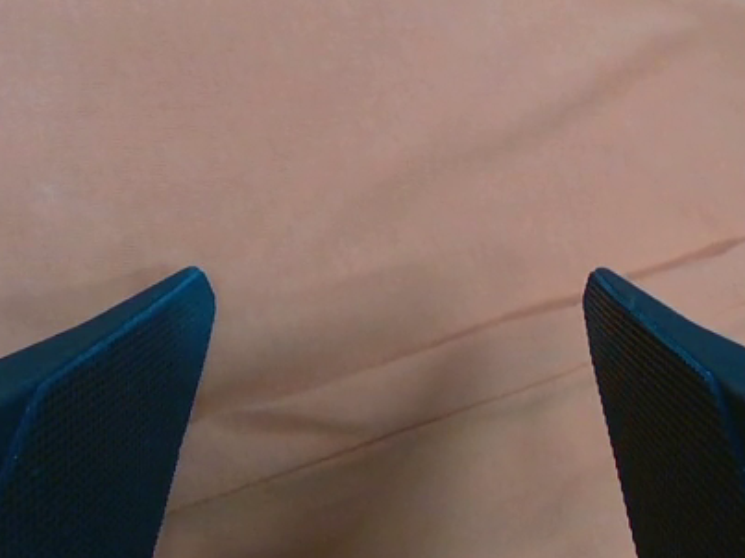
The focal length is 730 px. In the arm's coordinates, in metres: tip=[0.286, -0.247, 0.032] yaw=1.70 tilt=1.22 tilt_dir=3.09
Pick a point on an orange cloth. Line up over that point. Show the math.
Orange cloth: at (559, 12)
Where the gripper would land: (355, 303)
Error right in the picture ≈ 0.061 m
Error up in the picture ≈ 0.091 m
Picture right, in the arm's axes = (cos(yaw), sin(yaw)) = (cos(1.70), sin(1.70)) = (-0.129, 0.992)
Picture up, in the arm's axes = (-sin(yaw), cos(yaw)) = (-0.992, -0.129)
Move = error right × picture right + error up × picture up = 0.061 × (-0.129, 0.992) + 0.091 × (-0.992, -0.129) = (-0.098, 0.049) m
New position = tip + move = (0.286, -0.247) + (-0.098, 0.049) = (0.188, -0.198) m
Distance to move = √((-0.098)² + 0.049²) = 0.110 m
Already lined up (within 0.02 m)? 0.110 ≥ 0.02, so no
